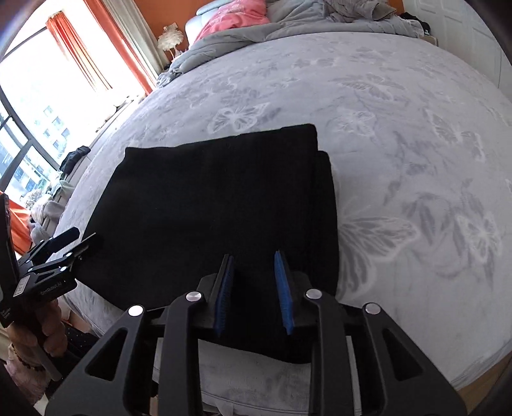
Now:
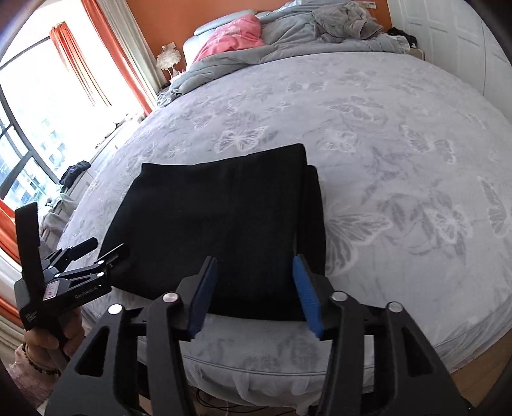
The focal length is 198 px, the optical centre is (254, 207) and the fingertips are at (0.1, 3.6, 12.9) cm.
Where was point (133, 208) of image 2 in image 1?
[115, 199]
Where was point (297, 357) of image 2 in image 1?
[288, 395]
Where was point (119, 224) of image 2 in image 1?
[99, 215]
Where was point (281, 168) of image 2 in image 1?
[286, 151]
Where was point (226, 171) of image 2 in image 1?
[217, 154]
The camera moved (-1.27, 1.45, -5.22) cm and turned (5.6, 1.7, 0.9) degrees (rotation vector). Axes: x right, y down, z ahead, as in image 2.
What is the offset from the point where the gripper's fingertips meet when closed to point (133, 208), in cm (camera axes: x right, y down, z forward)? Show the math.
Same point in image 1: (115, 199)
Lens distortion: too large to triangulate
Depth by eye ≈ 25.7 cm
Right of the camera ≈ -18.2 cm
Down from the camera ≈ 0.2 cm
Offset = (right, down, depth) - fingertips = (-18.2, 0.2, 25.7) - (0.1, 3.6, 12.9) = (-18.3, -3.4, 12.8) cm
Is that point where the fingertips would close? no
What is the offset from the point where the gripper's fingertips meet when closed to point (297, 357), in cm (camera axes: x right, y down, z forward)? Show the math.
Same point in image 1: (288, 395)
Lens distortion: too large to triangulate
Depth by eye ≈ 13.1 cm
Right of the camera ≈ 3.7 cm
Down from the camera ≈ 12.9 cm
Offset = (right, down, depth) - fingertips = (3.7, 12.9, 13.1) - (0.1, 3.6, 12.9) = (3.6, 9.3, 0.2) cm
Is that point where the fingertips would close? no
